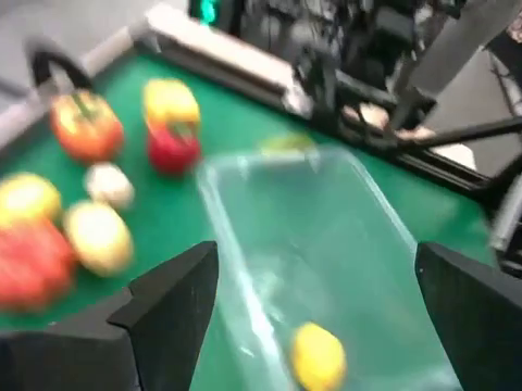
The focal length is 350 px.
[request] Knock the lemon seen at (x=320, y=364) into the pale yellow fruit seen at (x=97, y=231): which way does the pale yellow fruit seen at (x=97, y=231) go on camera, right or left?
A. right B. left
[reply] B.
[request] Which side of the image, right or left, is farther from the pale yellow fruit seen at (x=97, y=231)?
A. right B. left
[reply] A.
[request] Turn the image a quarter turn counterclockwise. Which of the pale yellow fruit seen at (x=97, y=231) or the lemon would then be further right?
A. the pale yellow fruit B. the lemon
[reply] B.
